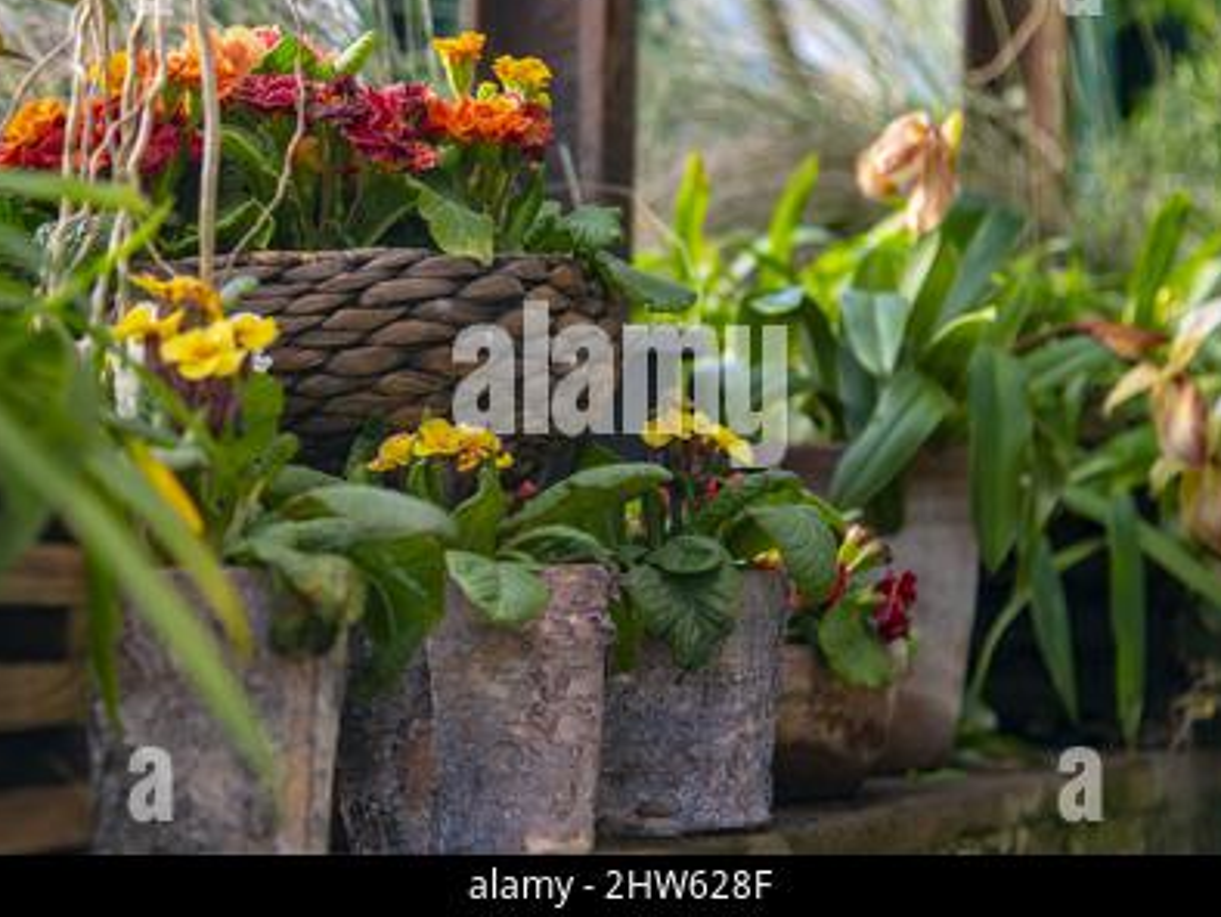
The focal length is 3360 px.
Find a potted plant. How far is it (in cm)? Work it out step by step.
Pixel: (348, 212)
Opposite edges: (32, 100), (670, 305)
Apparent span = √((670 - 32)² + (305 - 100)²) = 670 px
Actual span ≈ 32.0 cm
Depth = focal length × actual span / apparent span = 3360 × 32.0 / 670 = 160.5 cm
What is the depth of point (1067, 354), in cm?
209.0
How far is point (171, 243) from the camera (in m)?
1.604
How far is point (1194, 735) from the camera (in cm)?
222.6
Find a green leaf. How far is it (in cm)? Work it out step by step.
Pixel: (1129, 614)
Opposite edges: (1123, 497), (1132, 745)
Apparent span = √((1132 - 1123)² + (745 - 497)²) = 248 px
Actual span ≈ 15.3 cm
Depth = focal length × actual span / apparent span = 3360 × 15.3 / 248 = 207.3 cm
